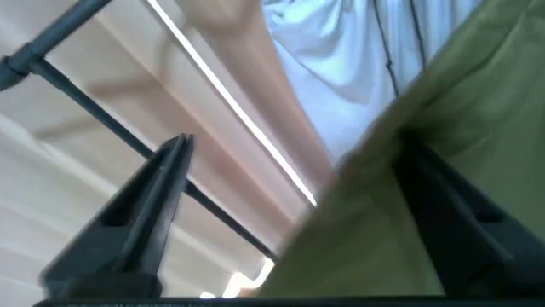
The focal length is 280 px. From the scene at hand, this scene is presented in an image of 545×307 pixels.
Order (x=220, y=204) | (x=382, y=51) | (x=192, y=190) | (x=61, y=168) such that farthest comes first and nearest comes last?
(x=220, y=204), (x=61, y=168), (x=192, y=190), (x=382, y=51)

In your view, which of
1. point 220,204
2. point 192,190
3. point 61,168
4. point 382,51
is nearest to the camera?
point 382,51

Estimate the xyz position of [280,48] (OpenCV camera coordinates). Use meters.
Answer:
(0.030, -0.221, 0.584)

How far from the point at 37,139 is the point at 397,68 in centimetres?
75.3

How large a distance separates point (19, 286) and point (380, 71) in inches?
49.65

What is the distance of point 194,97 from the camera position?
2.254 ft

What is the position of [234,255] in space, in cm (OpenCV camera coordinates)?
(-12.7, 41.0, 113.8)

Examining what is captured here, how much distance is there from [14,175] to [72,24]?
0.55 meters

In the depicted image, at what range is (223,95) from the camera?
664 millimetres

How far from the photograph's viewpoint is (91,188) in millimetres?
790

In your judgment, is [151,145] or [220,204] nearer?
[151,145]

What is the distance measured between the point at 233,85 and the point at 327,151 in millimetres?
331

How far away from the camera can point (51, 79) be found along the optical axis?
1.329ft

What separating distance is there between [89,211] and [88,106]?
1.759ft

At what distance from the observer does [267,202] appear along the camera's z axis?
104.4 centimetres

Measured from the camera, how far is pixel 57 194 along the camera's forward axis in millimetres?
779

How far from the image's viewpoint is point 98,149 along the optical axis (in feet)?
2.30

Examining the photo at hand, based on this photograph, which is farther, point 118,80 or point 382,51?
point 118,80

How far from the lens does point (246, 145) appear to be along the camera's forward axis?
2.627 feet

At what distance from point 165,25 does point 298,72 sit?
0.933 ft

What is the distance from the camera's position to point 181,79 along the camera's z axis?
644 millimetres

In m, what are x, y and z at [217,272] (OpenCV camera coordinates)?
(-0.216, 0.528, 1.254)

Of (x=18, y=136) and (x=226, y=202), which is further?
(x=226, y=202)
